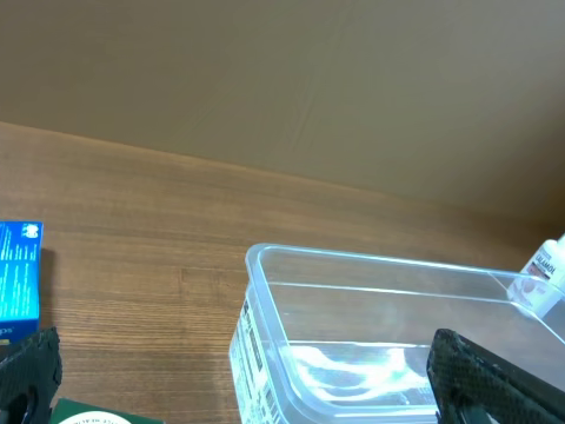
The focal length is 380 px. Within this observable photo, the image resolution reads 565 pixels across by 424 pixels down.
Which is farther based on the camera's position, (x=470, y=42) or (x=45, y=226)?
(x=470, y=42)

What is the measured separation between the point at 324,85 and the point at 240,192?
0.217 meters

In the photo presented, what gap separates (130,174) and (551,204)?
2.919ft

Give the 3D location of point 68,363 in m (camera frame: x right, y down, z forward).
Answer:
(-0.149, 0.106, 0.252)

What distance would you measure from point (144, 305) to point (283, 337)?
166mm

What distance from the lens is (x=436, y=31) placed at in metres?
0.602

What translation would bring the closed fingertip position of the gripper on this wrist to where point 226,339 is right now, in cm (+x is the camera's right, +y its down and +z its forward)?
(-3.8, 7.4, 22.6)

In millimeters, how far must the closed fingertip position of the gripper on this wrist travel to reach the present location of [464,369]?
49

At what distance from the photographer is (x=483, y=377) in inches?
3.06

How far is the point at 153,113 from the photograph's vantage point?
56.4cm

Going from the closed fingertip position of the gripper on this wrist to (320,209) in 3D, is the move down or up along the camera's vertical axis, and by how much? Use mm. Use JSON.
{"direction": "up", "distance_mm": 39}

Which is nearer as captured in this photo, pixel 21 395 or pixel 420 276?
pixel 21 395

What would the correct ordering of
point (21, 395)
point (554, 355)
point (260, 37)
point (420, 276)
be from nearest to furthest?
point (21, 395) → point (420, 276) → point (554, 355) → point (260, 37)

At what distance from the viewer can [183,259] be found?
0.390 m

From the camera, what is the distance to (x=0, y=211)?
35.7 centimetres

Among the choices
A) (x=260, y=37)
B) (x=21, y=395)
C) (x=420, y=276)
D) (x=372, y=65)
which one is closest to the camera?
(x=21, y=395)

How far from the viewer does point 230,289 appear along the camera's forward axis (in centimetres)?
37.8

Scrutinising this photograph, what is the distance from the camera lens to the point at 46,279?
0.305 meters

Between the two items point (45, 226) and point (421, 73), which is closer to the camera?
point (45, 226)

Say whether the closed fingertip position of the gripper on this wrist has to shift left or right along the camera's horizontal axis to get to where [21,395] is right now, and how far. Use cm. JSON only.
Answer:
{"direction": "left", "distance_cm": 4.5}

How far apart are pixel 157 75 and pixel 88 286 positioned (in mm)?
341

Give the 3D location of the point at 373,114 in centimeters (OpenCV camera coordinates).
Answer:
(15.1, -16.3, 65.9)

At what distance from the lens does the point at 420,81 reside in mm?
646

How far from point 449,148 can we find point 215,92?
44.6 cm

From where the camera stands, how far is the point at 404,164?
28.95 inches

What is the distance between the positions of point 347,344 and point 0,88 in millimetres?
552

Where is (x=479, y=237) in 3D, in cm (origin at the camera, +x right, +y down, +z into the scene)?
(35.5, 4.6, 72.5)
